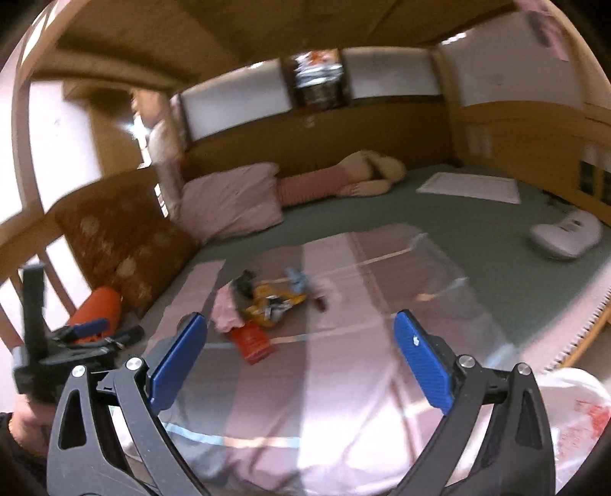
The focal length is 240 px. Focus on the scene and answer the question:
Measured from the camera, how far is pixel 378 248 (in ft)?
2.031

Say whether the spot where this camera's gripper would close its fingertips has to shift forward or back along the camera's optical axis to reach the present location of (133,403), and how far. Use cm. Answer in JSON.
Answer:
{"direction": "back", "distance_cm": 8.4}

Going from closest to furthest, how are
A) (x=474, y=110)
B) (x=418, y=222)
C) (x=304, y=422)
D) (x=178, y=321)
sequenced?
1. (x=304, y=422)
2. (x=178, y=321)
3. (x=418, y=222)
4. (x=474, y=110)

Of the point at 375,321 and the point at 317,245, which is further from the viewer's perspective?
the point at 317,245

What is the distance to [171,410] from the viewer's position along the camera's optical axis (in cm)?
28.7

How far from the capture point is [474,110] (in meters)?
0.976

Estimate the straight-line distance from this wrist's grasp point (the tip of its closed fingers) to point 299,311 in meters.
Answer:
0.358

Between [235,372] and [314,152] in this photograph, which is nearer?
[235,372]

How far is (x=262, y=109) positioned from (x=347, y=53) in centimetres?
69.8

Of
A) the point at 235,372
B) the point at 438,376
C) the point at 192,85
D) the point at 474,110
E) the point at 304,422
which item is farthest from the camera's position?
the point at 192,85

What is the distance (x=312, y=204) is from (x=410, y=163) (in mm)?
823

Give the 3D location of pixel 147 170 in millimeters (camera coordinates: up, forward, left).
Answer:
(397, 962, 788)

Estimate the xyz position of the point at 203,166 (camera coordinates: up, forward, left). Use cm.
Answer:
(54.8, 140.5, 65.8)

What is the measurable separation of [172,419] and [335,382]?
0.281m

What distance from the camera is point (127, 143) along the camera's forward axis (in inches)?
79.28

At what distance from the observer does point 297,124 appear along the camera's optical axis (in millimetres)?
1320

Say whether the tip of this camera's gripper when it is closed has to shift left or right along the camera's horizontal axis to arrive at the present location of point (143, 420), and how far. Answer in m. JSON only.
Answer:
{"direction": "left", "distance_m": 0.046}

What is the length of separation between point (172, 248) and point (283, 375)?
633 millimetres

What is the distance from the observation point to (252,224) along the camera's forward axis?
95.1 centimetres

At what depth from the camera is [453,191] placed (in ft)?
2.884

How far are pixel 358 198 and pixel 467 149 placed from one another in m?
0.985

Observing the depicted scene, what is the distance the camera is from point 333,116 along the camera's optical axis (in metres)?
1.296

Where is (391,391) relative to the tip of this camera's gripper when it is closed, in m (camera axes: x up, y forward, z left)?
(-0.160, 0.135, -0.122)

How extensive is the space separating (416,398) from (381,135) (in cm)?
148.1

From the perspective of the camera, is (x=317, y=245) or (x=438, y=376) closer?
(x=438, y=376)

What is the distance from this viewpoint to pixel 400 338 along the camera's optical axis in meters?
0.104

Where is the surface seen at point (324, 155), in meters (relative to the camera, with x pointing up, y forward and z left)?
(0.584, 1.397, -0.138)
